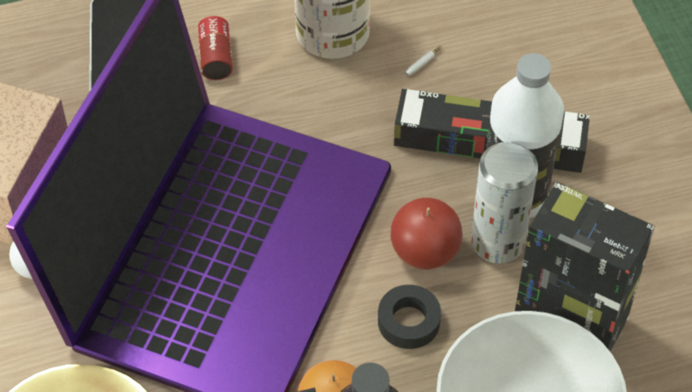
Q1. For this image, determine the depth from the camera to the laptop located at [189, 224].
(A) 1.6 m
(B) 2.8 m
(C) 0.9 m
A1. (A) 1.6 m

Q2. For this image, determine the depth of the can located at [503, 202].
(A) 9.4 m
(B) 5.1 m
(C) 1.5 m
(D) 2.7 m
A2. (C) 1.5 m

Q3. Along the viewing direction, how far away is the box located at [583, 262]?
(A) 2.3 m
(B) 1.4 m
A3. (B) 1.4 m

